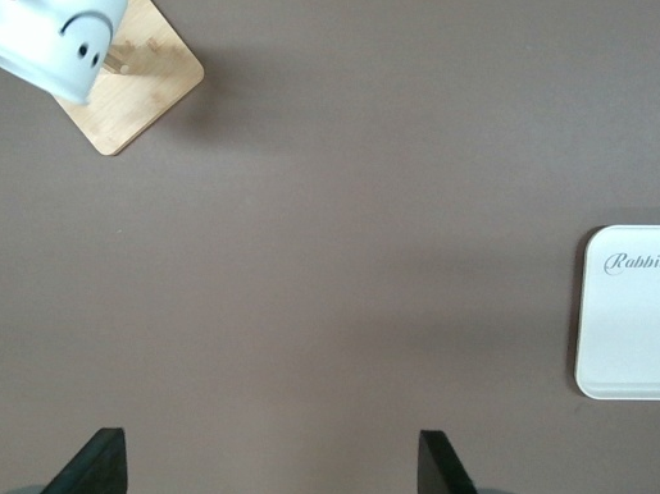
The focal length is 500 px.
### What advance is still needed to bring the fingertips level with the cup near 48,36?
0.160m

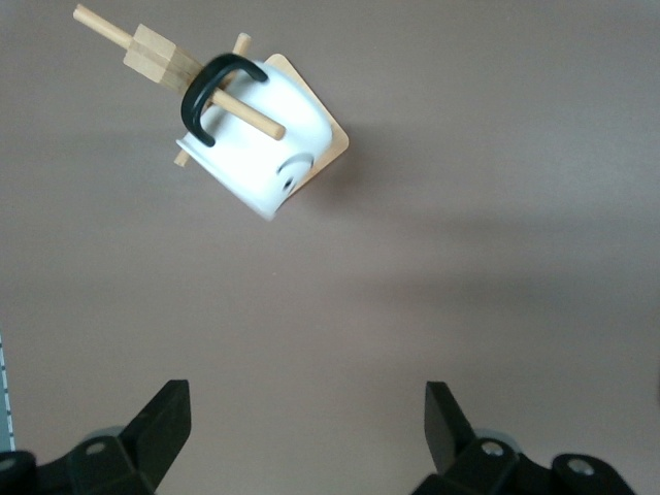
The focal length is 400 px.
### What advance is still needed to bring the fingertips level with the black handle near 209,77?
0.100m

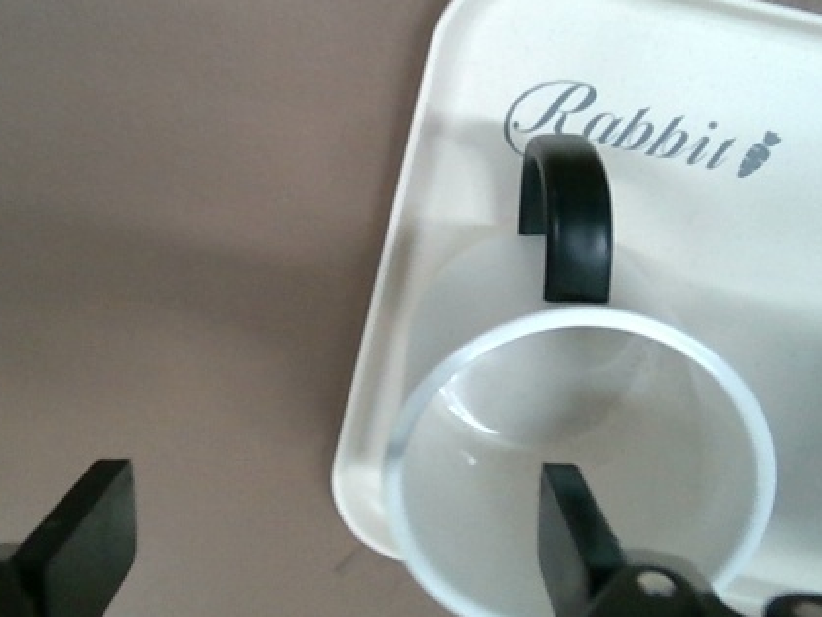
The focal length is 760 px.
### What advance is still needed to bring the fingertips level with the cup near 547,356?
0.102m

